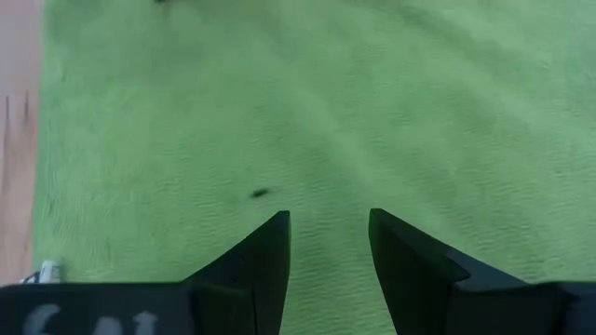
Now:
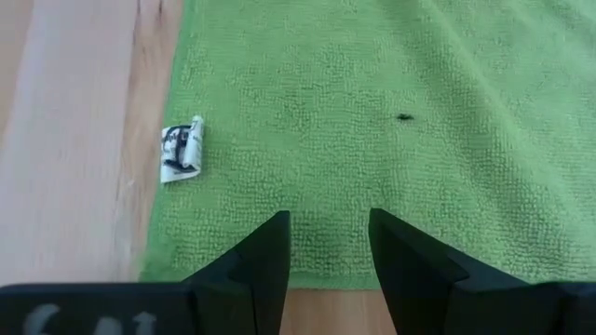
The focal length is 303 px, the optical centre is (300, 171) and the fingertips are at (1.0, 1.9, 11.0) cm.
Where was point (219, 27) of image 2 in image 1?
[84, 126]
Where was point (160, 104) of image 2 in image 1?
[30, 207]
